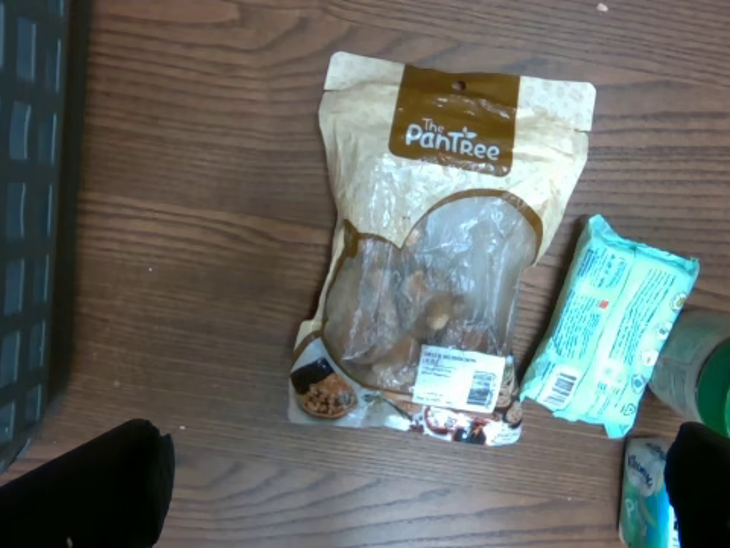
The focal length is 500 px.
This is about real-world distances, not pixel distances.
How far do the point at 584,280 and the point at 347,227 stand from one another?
0.14 m

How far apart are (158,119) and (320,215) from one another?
11.3cm

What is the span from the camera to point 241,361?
325 millimetres

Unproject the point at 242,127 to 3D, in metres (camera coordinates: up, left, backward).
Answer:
(0.090, 0.074, -0.308)

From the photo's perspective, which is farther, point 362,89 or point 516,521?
point 516,521

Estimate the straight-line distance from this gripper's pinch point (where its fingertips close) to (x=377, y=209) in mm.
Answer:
194

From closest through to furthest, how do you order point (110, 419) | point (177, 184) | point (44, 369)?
point (44, 369)
point (177, 184)
point (110, 419)

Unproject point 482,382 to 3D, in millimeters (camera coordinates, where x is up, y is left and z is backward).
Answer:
(-63, -69, -282)

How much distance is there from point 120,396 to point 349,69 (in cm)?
25.3

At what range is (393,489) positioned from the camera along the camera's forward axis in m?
0.33

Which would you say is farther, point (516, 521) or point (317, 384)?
point (516, 521)

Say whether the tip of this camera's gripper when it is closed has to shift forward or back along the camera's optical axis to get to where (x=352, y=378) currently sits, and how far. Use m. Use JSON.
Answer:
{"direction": "forward", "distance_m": 0.201}

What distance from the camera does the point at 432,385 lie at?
28.5 cm

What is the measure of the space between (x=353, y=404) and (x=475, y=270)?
109 mm

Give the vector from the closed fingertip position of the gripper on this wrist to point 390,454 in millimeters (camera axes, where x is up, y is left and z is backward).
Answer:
(-86, -10, -233)

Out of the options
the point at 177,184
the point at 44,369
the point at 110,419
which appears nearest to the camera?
the point at 44,369

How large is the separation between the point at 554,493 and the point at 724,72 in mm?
295

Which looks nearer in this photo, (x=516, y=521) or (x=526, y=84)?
(x=526, y=84)

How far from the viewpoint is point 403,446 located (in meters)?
0.33

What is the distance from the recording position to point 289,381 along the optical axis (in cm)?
29.6

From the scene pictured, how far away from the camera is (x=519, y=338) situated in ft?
1.03

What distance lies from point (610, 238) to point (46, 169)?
30.8 centimetres

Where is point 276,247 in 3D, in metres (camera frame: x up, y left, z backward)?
(0.017, 0.055, -0.315)

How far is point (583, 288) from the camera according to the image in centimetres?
28.3

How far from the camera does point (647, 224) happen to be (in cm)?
30.3

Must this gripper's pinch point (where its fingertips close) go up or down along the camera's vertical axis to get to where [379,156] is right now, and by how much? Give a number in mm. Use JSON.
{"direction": "up", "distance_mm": 99}

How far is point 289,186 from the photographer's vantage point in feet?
1.02
